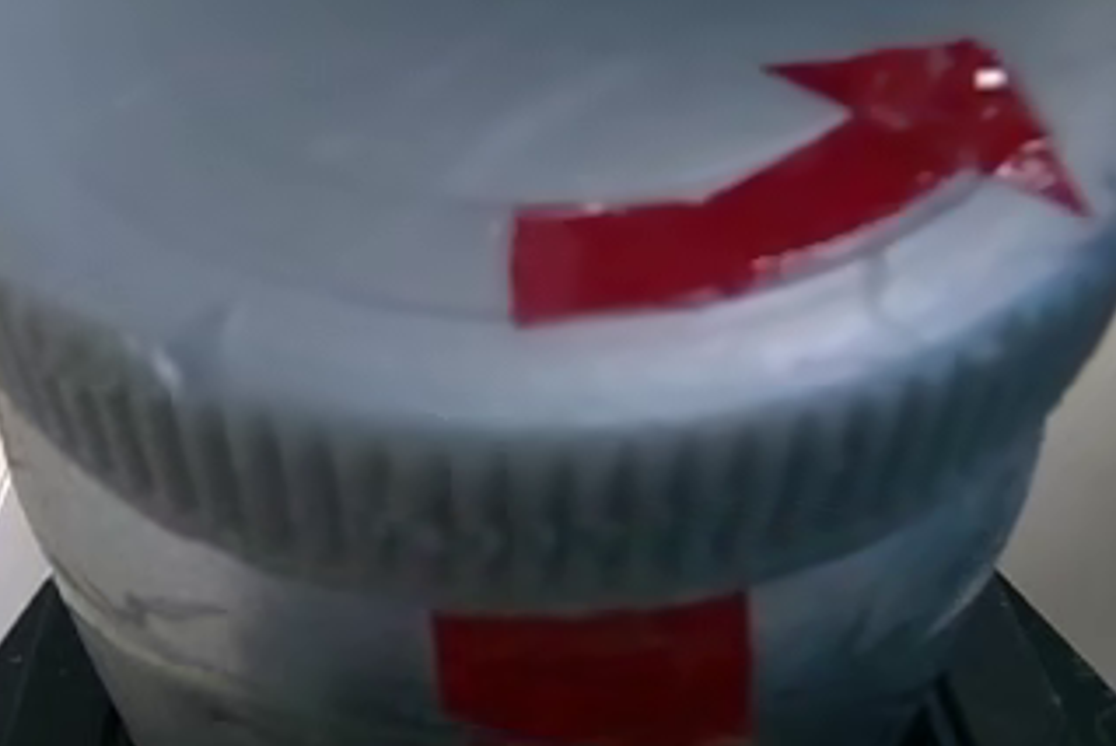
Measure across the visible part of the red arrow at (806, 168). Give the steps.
Actual size ≈ 2.1 cm
Opposite edges: (512, 240), (1032, 113)
Size in the image = √((1032 − 512)² + (240 − 113)²) = 535 px
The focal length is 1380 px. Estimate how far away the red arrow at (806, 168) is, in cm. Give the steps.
Depth = focal length × actual size / size in the image = 1380 × 2.1 / 535 = 5.4 cm
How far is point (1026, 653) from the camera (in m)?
0.092
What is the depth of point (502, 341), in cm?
5.0
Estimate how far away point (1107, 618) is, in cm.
26.3
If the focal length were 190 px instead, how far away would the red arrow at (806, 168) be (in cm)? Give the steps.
Depth = focal length × actual size / size in the image = 190 × 2.1 / 535 = 0.7 cm
